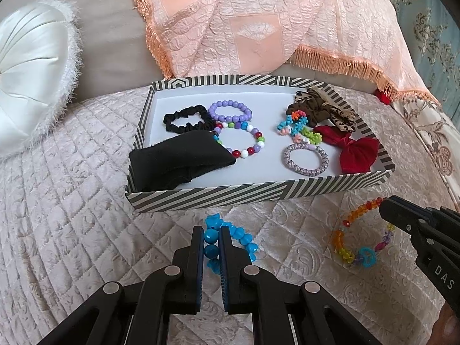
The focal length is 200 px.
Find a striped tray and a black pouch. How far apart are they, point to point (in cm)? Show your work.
Striped tray: at (243, 194), depth ≈ 17.7 cm
Black pouch: at (179, 160), depth ≈ 18.2 cm
Offset across the image ≈ 6.6 cm
Depth offset = 18.2 - 17.7 = 0.5 cm
Straight-line distance = √(offset across the image² + depth offset²) = √(6.6² + 0.5²) = 6.6 cm
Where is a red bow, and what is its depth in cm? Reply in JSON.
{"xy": [356, 149], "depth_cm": 21.2}
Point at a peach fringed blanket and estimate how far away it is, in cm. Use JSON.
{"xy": [260, 30], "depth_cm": 29.3}
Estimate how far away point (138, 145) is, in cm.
21.3
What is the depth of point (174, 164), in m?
0.180
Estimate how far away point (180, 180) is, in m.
0.193
